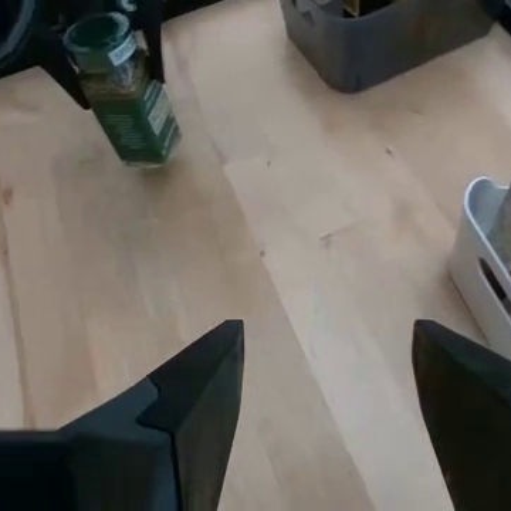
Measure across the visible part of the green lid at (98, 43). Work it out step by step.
True size ≈ 4.0 cm
Edge pixels: (74, 56), (130, 28)
Size in the image = √((130 − 74)² + (56 − 28)²) = 63 px
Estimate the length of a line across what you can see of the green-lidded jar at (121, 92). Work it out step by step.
True size ≈ 4.6 cm
Edge pixels: (93, 107), (150, 78)
Size in the image = √((150 − 93)² + (107 − 78)²) = 64 px
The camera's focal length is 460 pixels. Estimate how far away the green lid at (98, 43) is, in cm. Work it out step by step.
Depth = focal length × true size / size in the image = 460 × 4.0 / 63 = 29.2 cm
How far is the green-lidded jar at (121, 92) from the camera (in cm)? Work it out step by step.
Depth = focal length × true size / size in the image = 460 × 4.6 / 64 = 33.1 cm
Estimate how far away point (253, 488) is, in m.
0.28
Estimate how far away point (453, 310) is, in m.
0.32
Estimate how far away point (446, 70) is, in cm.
42.2
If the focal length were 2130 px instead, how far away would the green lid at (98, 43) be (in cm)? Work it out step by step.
Depth = focal length × true size / size in the image = 2130 × 4.0 / 63 = 135.2 cm
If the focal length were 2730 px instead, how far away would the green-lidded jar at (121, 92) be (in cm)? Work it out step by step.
Depth = focal length × true size / size in the image = 2730 × 4.6 / 64 = 196.2 cm
